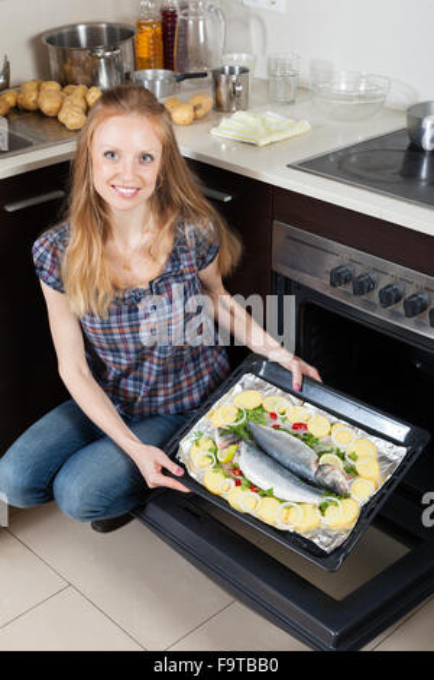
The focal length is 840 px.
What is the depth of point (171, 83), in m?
2.11
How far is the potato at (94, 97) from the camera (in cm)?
201.8
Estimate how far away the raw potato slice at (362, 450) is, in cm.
155.2
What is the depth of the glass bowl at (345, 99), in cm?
202.3
